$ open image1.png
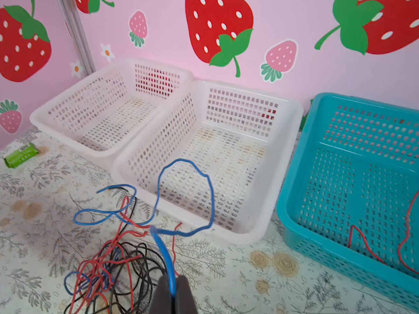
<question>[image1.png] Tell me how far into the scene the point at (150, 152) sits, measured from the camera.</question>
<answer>17.1 inches</answer>
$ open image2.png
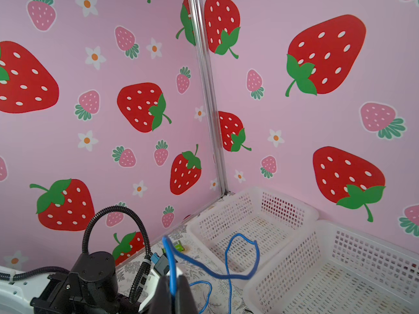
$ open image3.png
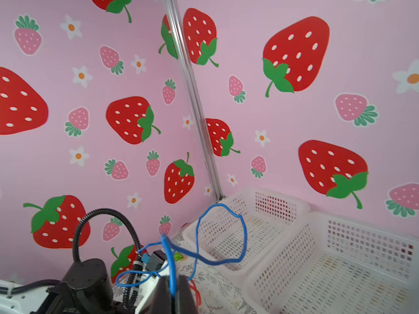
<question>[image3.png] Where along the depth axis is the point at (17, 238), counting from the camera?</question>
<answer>21.8 inches</answer>
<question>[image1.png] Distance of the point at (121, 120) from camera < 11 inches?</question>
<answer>no</answer>
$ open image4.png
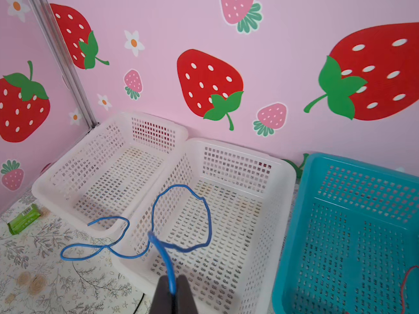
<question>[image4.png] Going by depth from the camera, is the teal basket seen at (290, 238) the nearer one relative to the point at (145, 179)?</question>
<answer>yes</answer>
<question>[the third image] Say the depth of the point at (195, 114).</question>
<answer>38.5 inches</answer>
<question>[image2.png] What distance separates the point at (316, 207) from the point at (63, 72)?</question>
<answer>35.2 inches</answer>
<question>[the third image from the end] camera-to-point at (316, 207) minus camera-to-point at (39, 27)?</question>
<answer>10.5 inches</answer>
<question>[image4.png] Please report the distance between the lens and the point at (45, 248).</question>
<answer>18.1 inches</answer>
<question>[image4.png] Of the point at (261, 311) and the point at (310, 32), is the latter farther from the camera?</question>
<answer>yes</answer>
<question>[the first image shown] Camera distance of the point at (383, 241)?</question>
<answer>16.2 inches</answer>
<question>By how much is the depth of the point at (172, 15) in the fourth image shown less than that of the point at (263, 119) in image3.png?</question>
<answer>12.2 inches</answer>
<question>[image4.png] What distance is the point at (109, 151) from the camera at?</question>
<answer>24.9 inches</answer>
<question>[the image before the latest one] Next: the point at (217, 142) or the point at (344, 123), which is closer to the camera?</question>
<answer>the point at (344, 123)</answer>
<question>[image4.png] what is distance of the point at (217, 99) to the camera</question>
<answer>23.0 inches</answer>
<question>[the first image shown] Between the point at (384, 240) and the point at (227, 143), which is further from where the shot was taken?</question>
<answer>the point at (227, 143)</answer>
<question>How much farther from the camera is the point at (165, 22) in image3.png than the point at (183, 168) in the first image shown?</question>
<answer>14.2 inches</answer>
